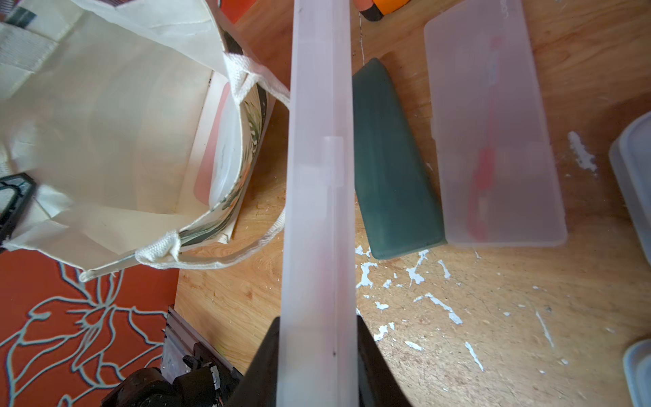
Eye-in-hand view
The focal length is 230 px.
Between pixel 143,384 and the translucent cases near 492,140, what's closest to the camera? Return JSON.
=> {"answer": "translucent cases near 492,140"}
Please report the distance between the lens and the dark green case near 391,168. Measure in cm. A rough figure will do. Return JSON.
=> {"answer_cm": 22}
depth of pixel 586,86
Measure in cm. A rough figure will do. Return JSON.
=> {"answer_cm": 16}
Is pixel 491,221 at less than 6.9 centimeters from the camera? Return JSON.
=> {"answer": false}
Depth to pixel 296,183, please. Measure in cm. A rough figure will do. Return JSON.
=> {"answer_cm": 10}
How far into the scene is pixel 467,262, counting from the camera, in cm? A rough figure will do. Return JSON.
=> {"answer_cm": 19}
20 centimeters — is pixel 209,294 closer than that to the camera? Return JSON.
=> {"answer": false}
